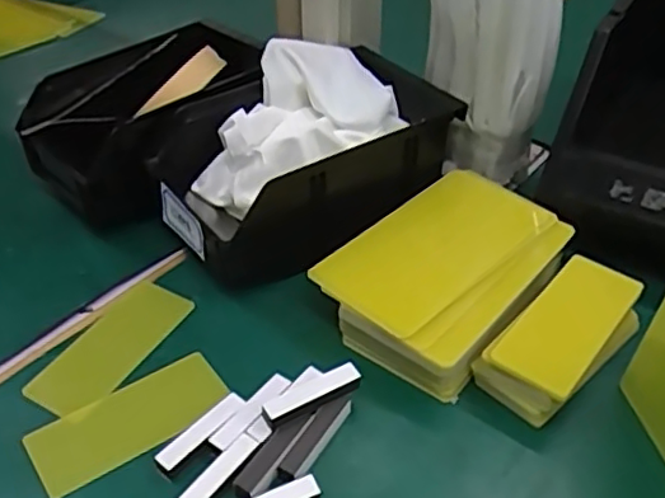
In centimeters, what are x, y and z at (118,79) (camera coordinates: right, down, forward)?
(-15.8, -12.6, 52.8)

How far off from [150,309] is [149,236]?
0.219 feet

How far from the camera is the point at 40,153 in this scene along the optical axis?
18.78 inches

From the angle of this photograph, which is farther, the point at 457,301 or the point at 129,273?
the point at 129,273

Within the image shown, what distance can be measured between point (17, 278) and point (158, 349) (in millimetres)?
126

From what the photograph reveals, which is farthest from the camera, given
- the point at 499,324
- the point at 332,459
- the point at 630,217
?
the point at 630,217

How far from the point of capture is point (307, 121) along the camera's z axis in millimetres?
464

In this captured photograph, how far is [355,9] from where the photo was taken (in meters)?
0.51

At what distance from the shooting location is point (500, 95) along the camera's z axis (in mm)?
456

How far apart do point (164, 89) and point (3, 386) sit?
0.21 meters

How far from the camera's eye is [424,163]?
450 millimetres

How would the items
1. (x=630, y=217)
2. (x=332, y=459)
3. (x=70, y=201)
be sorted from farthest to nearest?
(x=70, y=201) → (x=630, y=217) → (x=332, y=459)

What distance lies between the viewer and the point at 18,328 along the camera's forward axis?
0.41 metres

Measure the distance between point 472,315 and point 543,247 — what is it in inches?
2.94

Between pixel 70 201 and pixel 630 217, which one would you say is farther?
pixel 70 201

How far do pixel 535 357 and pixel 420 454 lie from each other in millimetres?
75

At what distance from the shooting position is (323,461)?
0.34 meters

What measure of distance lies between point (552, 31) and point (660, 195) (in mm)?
117

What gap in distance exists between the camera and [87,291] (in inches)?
17.09

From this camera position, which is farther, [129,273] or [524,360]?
[129,273]

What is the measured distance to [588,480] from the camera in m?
0.35

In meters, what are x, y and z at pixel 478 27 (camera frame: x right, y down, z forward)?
(0.087, -0.133, 0.436)

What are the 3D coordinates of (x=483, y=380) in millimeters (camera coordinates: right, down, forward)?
(77, 67, 373)
